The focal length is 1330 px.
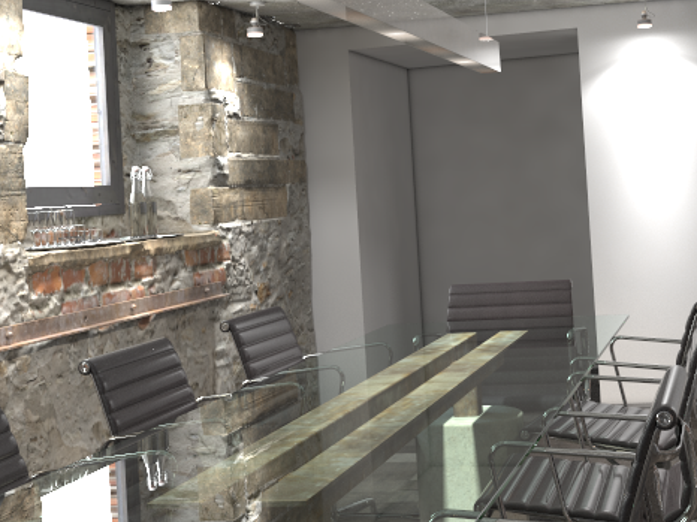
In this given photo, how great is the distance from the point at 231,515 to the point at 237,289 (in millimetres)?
4269

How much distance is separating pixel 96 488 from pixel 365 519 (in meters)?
0.62

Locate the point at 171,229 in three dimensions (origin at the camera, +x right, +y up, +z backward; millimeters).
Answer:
(-811, 151, -6266)

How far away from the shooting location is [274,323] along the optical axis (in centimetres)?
455

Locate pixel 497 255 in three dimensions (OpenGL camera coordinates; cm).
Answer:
(97, 4, -860)

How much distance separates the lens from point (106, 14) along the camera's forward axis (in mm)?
6038

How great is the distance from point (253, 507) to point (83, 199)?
12.3 ft

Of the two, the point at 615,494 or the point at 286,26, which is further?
the point at 286,26

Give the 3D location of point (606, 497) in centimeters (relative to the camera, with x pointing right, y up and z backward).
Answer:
(62, -57, -321)

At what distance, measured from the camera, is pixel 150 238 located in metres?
5.53

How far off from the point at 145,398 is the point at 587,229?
17.3ft

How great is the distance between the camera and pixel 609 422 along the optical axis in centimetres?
413

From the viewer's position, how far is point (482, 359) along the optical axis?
3.83 meters

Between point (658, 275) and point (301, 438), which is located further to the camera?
point (658, 275)

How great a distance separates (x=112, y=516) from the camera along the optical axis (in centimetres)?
224

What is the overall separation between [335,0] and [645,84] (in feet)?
14.3

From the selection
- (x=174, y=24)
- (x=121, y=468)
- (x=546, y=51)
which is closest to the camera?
(x=121, y=468)

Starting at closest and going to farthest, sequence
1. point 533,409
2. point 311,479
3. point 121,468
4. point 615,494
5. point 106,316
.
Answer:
1. point 311,479
2. point 121,468
3. point 533,409
4. point 615,494
5. point 106,316

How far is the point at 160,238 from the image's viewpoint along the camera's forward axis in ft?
18.5

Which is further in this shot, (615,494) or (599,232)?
(599,232)

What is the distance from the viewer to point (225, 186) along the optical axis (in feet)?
20.8

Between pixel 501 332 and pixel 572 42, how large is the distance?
3693mm

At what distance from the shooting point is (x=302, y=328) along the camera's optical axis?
7346 millimetres
